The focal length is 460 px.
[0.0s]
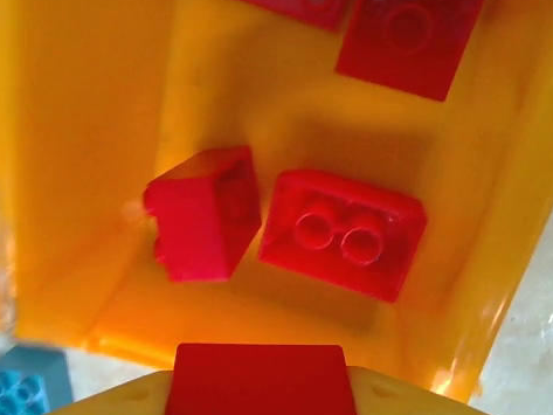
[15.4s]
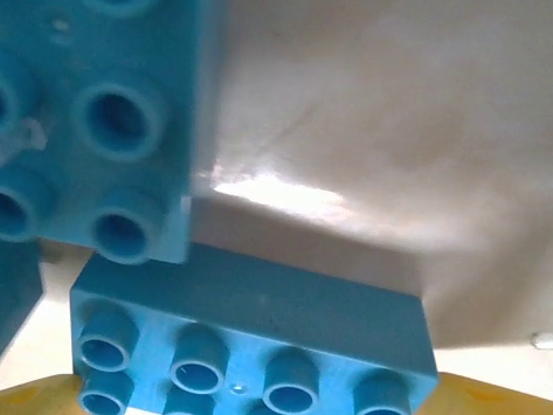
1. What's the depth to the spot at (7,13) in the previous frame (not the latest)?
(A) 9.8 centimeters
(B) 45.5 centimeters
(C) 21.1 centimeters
A
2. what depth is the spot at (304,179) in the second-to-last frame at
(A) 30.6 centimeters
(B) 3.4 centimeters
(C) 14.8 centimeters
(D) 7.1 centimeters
C
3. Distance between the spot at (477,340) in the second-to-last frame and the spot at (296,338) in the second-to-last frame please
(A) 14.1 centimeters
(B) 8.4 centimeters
B
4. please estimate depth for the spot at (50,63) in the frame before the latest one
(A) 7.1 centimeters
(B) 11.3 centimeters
B
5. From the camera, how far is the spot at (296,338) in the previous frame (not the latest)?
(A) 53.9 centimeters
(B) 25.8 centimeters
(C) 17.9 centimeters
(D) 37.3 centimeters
C
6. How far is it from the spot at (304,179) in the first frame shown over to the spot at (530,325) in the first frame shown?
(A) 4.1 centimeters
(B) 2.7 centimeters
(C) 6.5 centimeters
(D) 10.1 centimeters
D
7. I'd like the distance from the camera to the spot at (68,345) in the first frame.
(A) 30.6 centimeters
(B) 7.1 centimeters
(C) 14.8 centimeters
C
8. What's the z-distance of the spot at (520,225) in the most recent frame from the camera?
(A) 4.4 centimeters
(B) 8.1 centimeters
B
